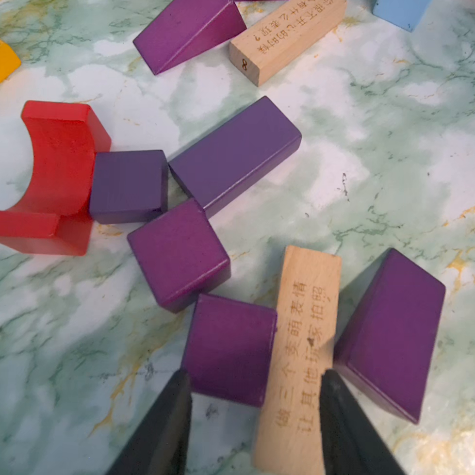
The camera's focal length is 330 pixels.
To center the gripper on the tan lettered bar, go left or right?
right

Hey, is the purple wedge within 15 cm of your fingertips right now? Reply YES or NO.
YES

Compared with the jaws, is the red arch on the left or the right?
left

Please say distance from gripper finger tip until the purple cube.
~1.9 cm

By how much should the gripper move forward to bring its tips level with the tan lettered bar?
~2.4 cm

